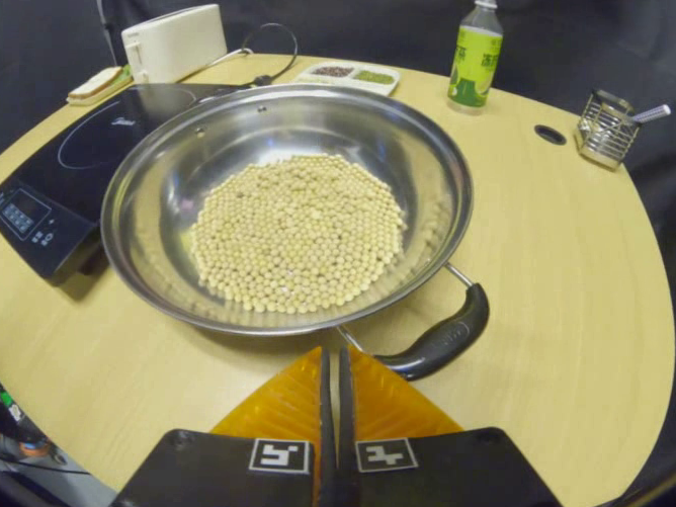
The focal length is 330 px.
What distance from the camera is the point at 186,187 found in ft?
0.87

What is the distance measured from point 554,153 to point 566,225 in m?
0.17

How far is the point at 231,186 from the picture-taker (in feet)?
0.92

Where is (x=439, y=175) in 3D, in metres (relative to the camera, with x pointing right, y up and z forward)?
(0.078, 0.066, 0.231)

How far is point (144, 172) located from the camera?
0.23 m

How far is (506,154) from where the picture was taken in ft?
1.20

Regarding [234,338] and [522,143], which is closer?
[234,338]

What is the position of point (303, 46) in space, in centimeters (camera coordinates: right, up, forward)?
(-8.3, 56.9, 63.5)

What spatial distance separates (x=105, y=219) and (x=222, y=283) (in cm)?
10.2

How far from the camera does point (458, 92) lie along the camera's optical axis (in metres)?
0.40

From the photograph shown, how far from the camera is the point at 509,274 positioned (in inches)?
9.86

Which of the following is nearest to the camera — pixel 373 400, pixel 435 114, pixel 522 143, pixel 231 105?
pixel 373 400

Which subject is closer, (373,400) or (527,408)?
(373,400)

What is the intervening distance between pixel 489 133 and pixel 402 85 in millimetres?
196

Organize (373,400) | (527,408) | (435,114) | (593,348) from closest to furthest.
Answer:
(373,400) → (527,408) → (593,348) → (435,114)

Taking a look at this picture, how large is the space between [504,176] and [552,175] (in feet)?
0.26

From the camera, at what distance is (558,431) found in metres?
0.16

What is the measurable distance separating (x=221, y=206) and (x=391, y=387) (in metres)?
0.22

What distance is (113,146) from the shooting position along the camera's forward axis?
11.25 inches

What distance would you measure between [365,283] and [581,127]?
1.553ft

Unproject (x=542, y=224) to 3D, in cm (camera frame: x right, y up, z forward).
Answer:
(21.3, 3.0, 28.7)

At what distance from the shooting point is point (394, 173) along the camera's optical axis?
0.27 meters
